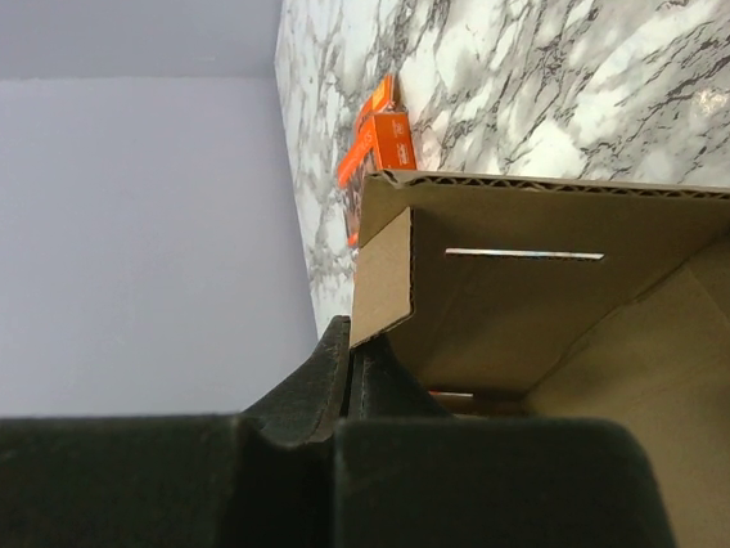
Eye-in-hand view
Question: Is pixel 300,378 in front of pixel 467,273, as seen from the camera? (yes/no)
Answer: yes

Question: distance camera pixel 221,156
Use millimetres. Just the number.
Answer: 774

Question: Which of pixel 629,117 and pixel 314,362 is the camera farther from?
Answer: pixel 629,117

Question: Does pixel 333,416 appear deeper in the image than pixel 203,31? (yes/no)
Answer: no

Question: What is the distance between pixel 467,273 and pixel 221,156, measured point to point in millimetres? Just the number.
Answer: 710

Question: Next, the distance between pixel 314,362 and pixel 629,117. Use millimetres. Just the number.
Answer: 123

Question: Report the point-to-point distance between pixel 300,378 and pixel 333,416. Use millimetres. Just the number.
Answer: 20

